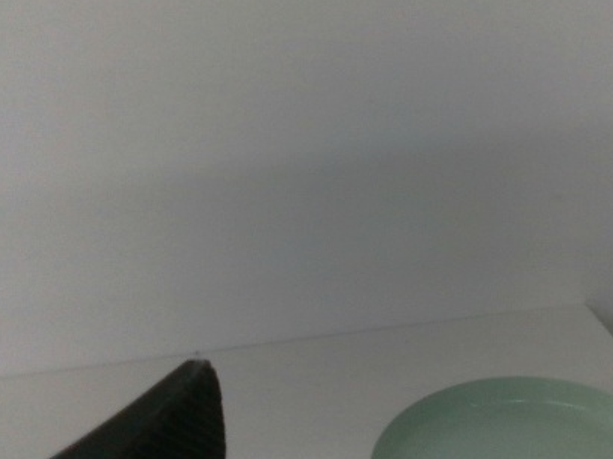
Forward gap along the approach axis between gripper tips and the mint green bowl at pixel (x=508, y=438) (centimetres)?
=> approx. 30.1 centimetres
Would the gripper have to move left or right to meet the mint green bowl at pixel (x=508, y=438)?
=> right
